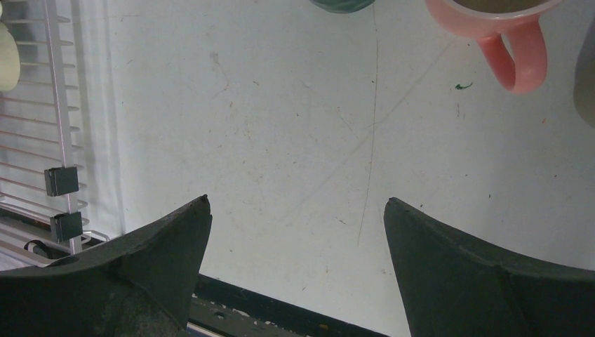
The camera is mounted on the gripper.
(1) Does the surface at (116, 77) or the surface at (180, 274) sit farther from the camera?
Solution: the surface at (116, 77)
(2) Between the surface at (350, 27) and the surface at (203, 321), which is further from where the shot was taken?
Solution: the surface at (203, 321)
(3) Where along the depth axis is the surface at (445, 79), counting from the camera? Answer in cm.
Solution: about 24.5 cm
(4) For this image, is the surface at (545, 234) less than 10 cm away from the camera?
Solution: no
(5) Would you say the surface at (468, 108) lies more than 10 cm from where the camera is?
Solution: yes
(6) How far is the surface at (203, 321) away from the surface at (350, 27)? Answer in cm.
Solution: about 40.2 cm
